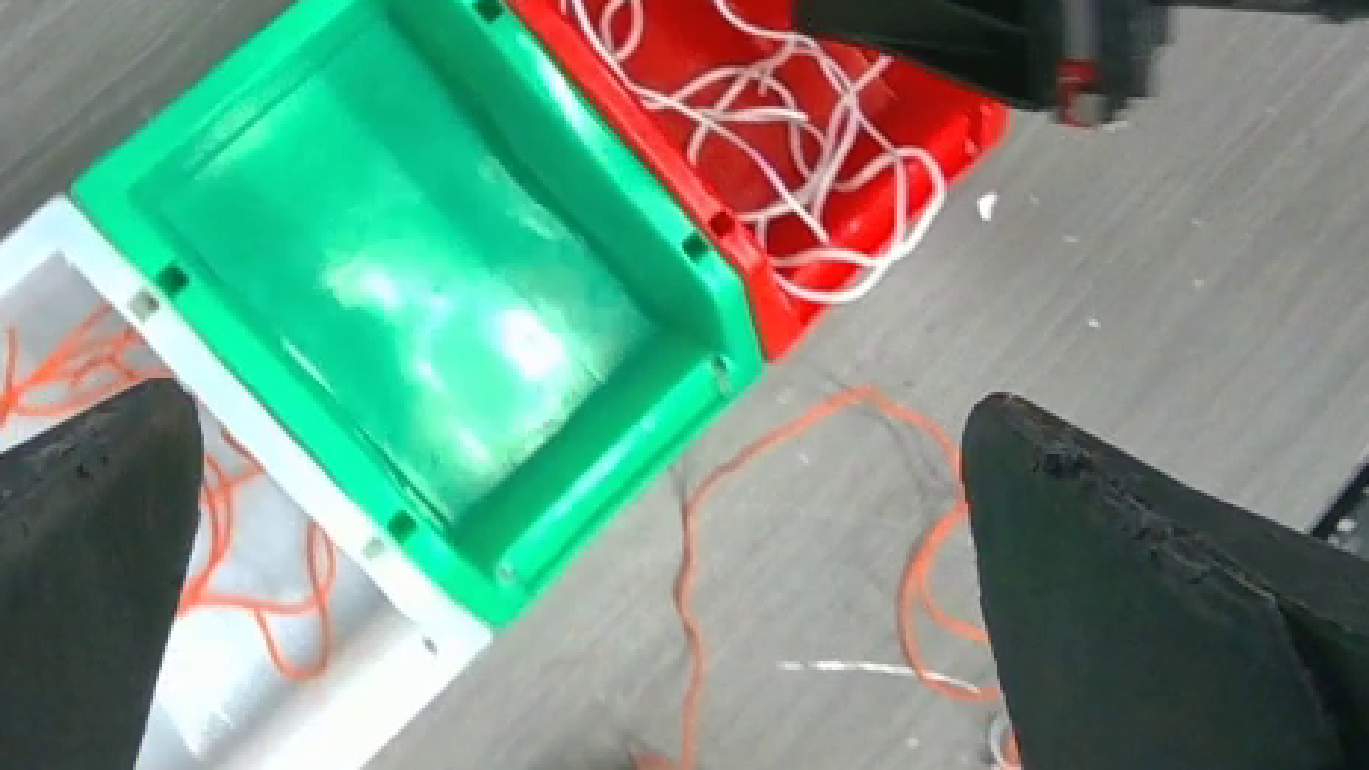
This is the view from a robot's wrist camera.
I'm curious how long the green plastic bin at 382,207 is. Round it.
0.18 meters, roughly.
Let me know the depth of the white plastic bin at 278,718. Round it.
Depth: 0.40 meters.
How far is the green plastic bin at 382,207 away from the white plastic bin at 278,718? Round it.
Roughly 0.16 meters in a straight line.
